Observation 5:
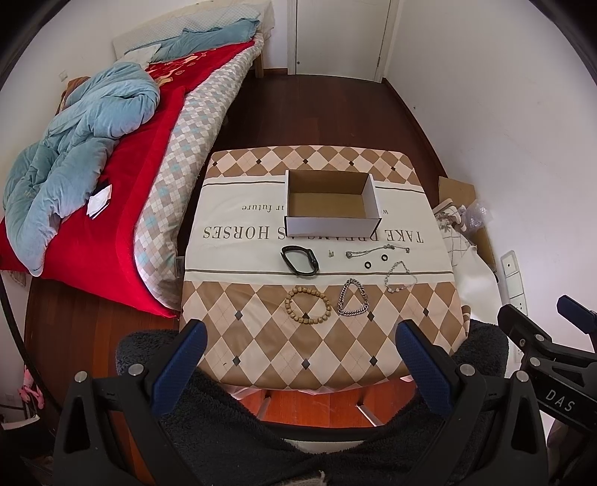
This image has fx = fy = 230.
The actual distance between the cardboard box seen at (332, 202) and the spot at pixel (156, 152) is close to 514 millimetres.
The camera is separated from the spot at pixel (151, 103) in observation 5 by 524 millimetres.
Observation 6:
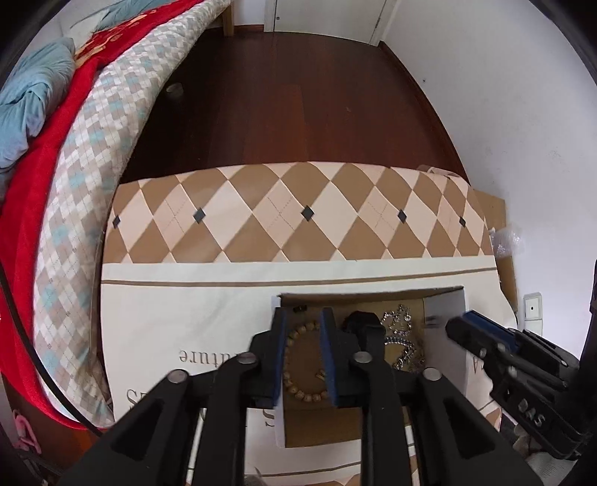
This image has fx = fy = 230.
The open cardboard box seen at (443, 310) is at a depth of 203 millimetres.
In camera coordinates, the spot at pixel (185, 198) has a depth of 236 millimetres.
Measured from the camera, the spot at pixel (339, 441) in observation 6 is 131 millimetres away.
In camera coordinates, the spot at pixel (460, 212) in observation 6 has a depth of 287 millimetres.
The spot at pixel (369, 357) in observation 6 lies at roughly 78 millimetres from the camera.
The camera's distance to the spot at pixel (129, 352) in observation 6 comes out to 184 millimetres.
